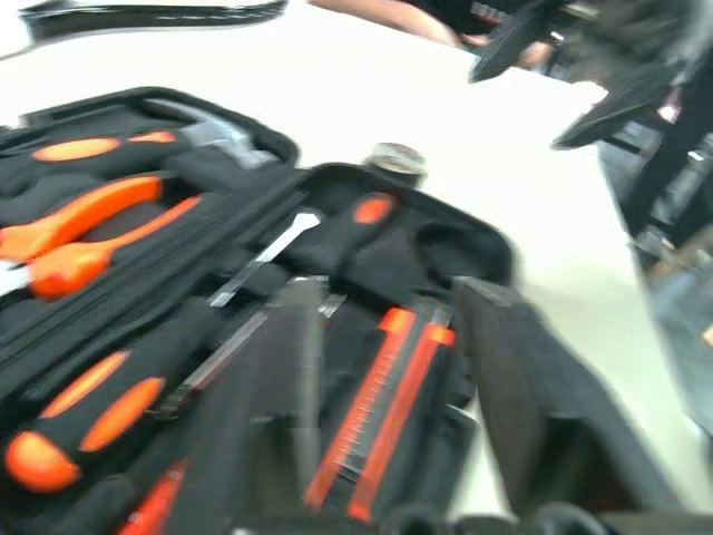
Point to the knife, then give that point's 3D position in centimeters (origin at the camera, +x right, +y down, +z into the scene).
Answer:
(386, 412), at (1.1, 5.6, 17.0)

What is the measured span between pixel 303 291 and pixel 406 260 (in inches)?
5.80

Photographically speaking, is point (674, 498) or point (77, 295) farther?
point (77, 295)

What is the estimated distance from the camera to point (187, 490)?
0.069 meters

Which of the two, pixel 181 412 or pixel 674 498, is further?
pixel 181 412

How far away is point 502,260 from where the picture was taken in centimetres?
25.0

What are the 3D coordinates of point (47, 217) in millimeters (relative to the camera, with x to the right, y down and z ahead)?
(-140, -23, 197)

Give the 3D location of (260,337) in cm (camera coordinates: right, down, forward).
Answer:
(-1.7, 1.2, 7.8)

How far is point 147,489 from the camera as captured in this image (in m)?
0.136

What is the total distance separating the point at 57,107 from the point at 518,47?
0.281m

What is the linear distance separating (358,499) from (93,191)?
189 mm

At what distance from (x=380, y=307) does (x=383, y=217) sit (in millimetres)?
63

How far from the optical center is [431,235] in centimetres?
26.4

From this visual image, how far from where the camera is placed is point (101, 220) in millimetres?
214

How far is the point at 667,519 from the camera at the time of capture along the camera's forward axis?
0.061 metres

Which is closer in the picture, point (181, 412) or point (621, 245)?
point (181, 412)

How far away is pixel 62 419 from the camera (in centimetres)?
13.6

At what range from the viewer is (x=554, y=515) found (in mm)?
58
